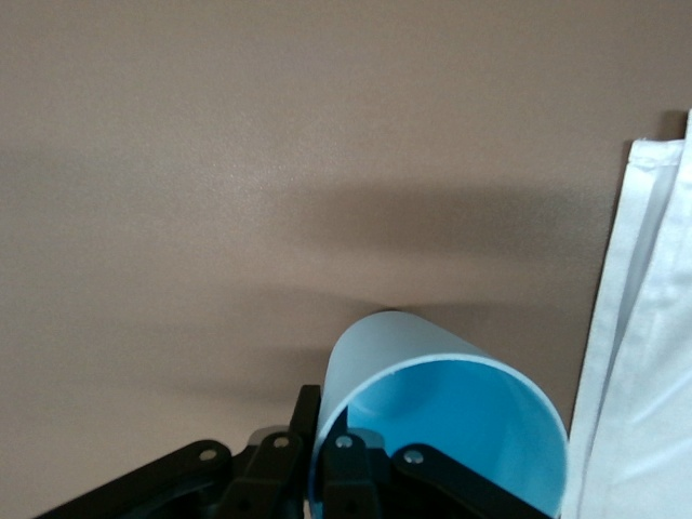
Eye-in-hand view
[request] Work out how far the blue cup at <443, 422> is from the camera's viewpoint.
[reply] 0.188 m
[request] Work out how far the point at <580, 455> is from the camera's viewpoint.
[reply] 0.208 m
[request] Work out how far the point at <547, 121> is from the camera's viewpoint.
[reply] 0.186 m
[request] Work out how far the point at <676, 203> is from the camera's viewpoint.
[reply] 0.182 m
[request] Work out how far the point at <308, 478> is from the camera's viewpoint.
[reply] 0.123 m
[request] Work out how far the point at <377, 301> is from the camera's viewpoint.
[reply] 0.202 m
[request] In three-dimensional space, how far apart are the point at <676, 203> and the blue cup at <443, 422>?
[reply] 0.141 m
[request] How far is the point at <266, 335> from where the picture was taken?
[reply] 0.207 m
